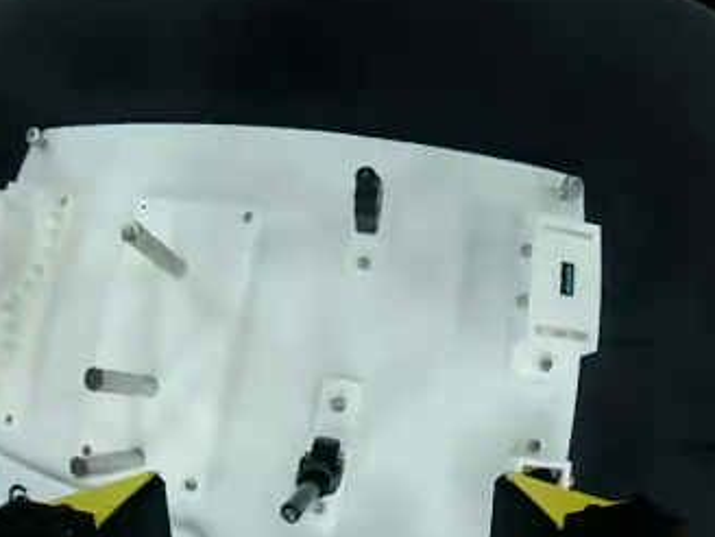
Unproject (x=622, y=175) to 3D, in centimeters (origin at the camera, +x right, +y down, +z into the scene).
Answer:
(12.9, -4.9, 19.7)

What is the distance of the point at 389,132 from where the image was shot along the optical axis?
0.209 m

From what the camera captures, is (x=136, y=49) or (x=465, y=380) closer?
(x=465, y=380)

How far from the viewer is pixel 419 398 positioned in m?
0.165

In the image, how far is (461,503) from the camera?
0.495 feet

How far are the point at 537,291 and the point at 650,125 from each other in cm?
13.9

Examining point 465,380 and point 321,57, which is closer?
point 465,380

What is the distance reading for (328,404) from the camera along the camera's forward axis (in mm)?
166

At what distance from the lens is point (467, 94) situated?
8.43 inches

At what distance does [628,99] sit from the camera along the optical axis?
211mm

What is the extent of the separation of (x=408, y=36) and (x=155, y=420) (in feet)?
0.739

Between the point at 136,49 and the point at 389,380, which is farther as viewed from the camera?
the point at 136,49

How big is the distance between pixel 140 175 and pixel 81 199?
35mm

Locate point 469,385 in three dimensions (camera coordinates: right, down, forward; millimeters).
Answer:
(42, 43, 165)

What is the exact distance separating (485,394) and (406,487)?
1.79 inches

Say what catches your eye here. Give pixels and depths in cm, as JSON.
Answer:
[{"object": "white socket block", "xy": [565, 278], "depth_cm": 15.5}, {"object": "small upright black plug", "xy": [312, 472], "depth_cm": 13.1}]

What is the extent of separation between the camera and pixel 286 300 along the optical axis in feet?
0.588

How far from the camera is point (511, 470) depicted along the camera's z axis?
145 millimetres
